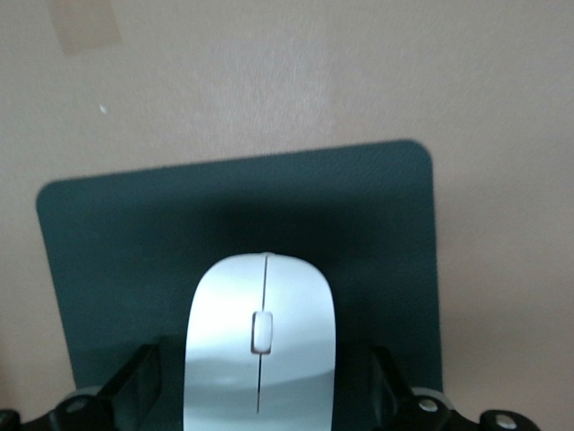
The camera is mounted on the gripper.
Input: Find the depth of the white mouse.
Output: That's 132 mm.
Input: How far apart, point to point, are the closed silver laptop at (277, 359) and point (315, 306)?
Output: I can't see the closed silver laptop here.
